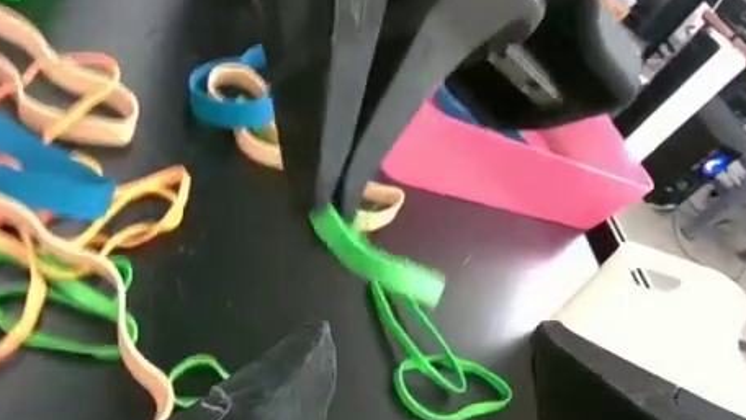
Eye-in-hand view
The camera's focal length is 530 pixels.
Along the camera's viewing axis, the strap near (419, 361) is 11.4 in out.
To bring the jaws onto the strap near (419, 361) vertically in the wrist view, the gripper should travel 3.9 in down.
